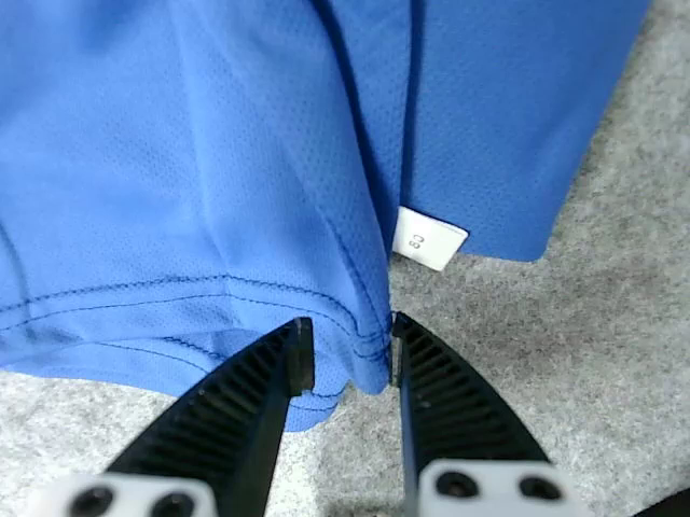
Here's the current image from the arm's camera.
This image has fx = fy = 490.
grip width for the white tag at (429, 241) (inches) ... 0.7
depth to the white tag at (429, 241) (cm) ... 13.7
